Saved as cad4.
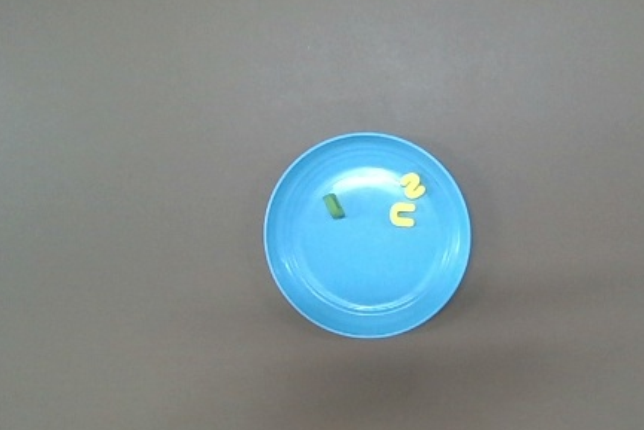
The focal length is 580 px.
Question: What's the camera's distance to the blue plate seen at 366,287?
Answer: It's roughly 57.1 cm from the lens.

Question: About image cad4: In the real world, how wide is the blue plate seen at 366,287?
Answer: My estimate is 19.7 cm.

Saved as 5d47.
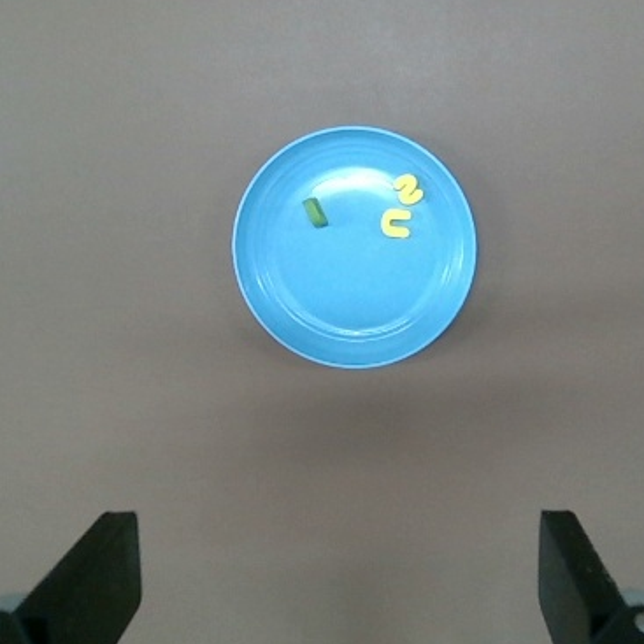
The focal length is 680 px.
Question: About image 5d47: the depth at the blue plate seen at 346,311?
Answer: The camera is 57.3 cm from the blue plate seen at 346,311.

